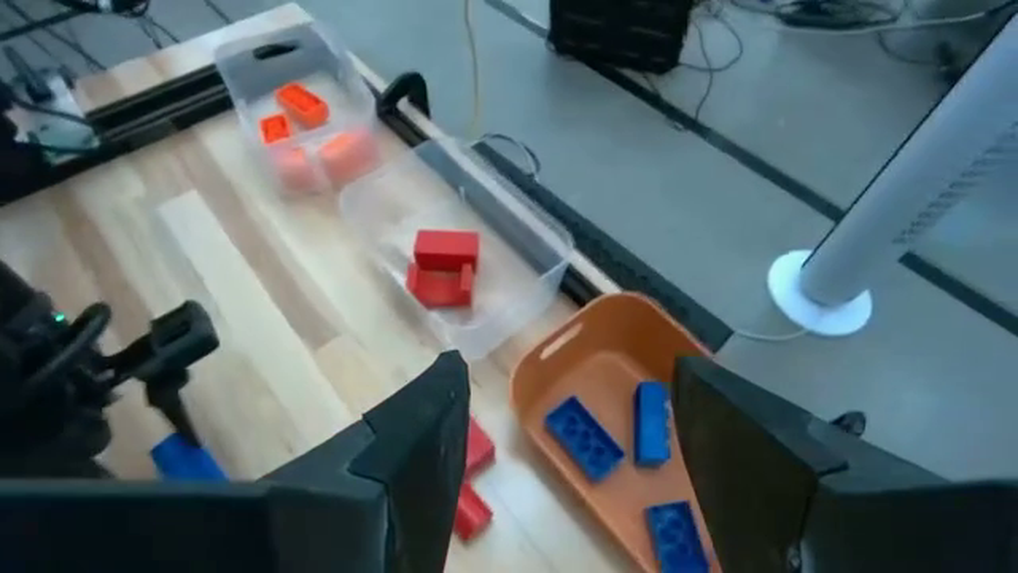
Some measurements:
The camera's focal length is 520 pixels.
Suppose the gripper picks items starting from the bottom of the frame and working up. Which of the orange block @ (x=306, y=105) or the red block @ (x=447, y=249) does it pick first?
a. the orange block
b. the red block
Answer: b
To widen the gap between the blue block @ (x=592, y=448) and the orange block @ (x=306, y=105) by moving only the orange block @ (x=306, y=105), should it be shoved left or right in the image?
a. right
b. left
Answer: b
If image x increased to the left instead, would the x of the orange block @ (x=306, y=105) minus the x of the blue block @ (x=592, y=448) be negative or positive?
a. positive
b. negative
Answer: a
